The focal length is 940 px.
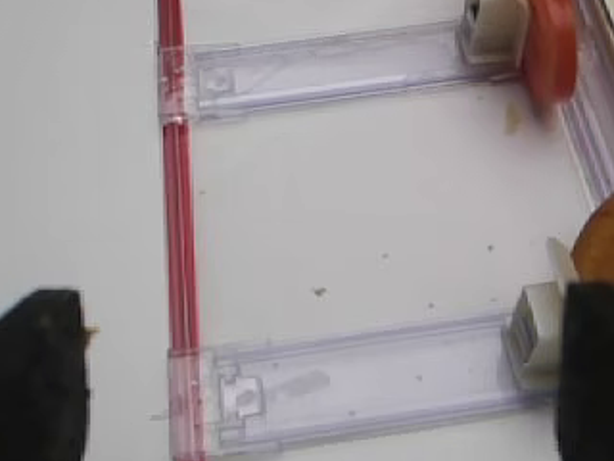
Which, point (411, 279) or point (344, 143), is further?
point (344, 143)

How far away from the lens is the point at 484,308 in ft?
1.144

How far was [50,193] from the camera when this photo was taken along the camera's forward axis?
1.256ft

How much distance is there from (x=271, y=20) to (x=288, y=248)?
0.378 feet

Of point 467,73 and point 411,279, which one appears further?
point 467,73

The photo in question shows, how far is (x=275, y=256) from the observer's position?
364mm

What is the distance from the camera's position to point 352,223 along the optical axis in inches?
14.50

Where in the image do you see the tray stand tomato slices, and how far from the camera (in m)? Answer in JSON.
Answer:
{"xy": [542, 6], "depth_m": 0.342}

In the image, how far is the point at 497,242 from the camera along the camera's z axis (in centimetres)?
36.1

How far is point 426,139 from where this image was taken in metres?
0.384

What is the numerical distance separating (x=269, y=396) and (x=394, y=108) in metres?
0.131

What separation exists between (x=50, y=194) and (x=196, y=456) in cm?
12.3

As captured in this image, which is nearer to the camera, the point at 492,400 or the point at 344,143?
the point at 492,400

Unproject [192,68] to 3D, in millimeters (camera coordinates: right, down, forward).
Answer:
(-50, -71, 408)

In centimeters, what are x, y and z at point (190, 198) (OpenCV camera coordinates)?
(-4.7, -1.3, 37.8)

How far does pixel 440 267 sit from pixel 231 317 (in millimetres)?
81

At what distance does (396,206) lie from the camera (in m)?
0.371

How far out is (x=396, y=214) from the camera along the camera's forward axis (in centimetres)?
36.9
